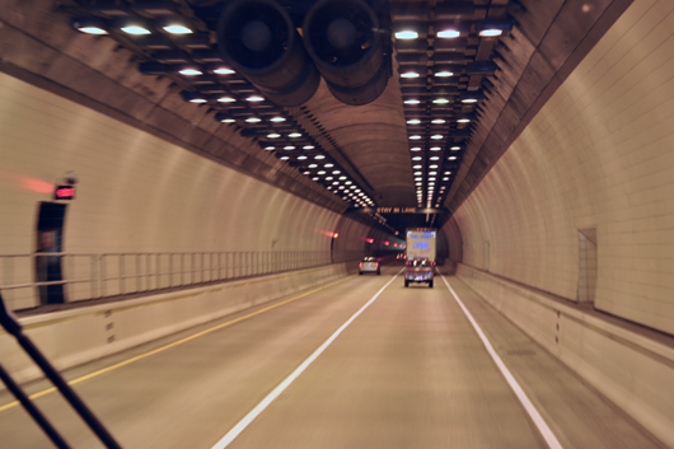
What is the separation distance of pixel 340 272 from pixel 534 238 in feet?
115

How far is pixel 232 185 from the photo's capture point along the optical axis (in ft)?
98.2

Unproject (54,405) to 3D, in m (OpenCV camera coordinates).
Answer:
(-3.94, 2.51, 9.57)

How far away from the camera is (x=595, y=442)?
755cm

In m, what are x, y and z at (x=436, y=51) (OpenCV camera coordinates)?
(2.20, -3.81, 15.02)

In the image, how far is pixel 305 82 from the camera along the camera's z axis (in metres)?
13.1

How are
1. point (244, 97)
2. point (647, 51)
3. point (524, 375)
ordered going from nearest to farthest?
point (647, 51) → point (524, 375) → point (244, 97)

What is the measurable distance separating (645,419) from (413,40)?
8.52 metres

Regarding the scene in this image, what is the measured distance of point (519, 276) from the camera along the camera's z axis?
1140 inches

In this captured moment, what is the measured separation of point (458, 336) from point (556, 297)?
4.36 meters

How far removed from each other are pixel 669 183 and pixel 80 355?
10795 mm

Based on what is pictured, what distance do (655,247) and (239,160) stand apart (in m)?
19.6

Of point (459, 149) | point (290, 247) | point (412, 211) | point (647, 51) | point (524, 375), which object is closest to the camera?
point (647, 51)

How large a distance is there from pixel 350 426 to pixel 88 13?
9411 mm

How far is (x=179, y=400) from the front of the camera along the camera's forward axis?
9.78 m

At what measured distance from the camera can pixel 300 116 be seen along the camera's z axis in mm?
23586

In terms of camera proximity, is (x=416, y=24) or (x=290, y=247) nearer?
(x=416, y=24)

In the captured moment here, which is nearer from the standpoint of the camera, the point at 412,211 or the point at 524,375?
the point at 524,375

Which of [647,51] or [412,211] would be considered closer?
[647,51]

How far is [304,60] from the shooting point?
12586 millimetres

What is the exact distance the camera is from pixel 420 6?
39.6ft

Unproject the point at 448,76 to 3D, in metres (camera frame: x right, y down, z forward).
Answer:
(2.80, -3.72, 17.16)

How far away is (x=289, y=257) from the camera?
46.0 meters
